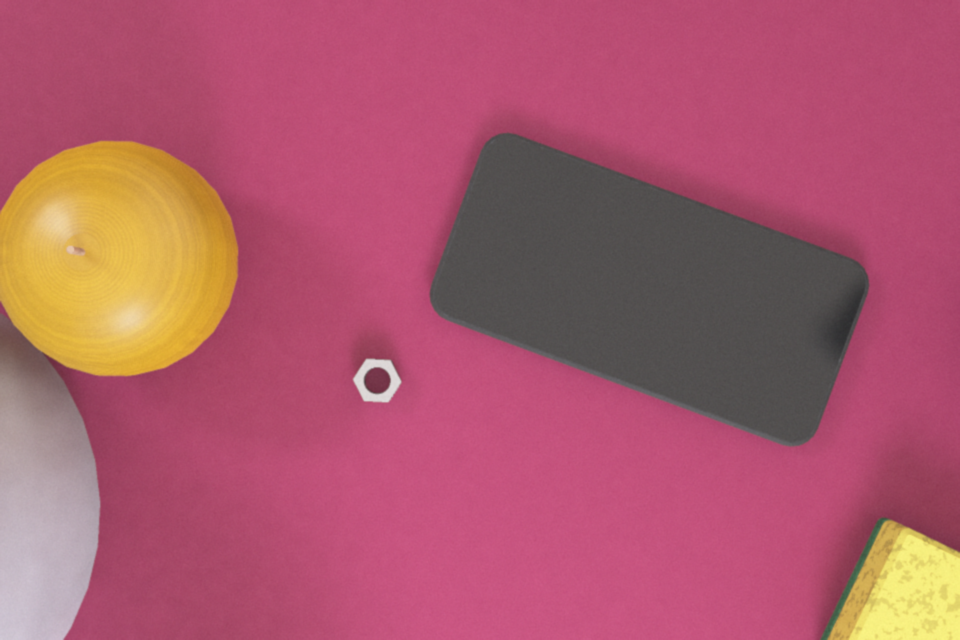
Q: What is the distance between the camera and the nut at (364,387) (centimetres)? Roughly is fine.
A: approximately 45cm
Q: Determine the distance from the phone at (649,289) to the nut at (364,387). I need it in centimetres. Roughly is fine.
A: approximately 12cm
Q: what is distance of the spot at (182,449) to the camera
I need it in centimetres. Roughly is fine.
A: approximately 46cm
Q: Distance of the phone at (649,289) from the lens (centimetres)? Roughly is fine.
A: approximately 45cm
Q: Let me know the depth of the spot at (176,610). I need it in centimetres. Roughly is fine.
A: approximately 46cm
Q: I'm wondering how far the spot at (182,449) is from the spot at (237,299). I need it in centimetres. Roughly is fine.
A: approximately 6cm
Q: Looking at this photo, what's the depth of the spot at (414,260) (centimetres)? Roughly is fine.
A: approximately 46cm
